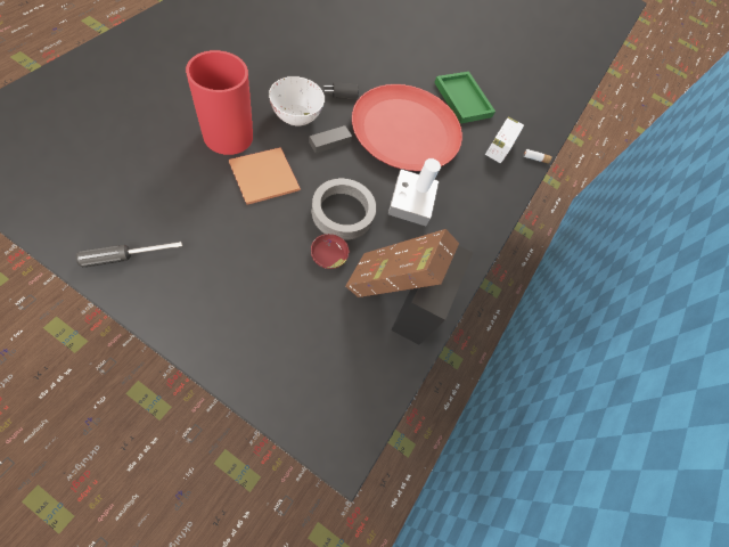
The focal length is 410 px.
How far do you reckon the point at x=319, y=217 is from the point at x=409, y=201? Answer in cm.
approx. 15.1 cm
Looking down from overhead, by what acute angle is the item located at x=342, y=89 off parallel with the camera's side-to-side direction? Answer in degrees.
approx. 7 degrees
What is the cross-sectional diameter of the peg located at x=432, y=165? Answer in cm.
approx. 2.5 cm
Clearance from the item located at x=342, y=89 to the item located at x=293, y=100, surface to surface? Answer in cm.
approx. 3.7 cm
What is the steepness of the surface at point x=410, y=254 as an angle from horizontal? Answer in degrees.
approx. 60 degrees
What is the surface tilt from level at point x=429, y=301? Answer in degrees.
approx. 0 degrees
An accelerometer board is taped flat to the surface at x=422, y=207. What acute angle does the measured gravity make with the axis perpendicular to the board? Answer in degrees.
approx. 1 degree
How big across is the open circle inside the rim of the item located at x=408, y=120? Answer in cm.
approx. 20.3 cm
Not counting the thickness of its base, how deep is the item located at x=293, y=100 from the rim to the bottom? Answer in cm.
approx. 4.1 cm
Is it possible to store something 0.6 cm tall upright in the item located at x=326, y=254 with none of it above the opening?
yes
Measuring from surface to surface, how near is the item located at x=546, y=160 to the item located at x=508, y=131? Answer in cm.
approx. 2.8 cm
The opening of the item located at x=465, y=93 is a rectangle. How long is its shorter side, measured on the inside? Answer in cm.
approx. 6.4 cm
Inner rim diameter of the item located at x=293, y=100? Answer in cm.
approx. 8.9 cm
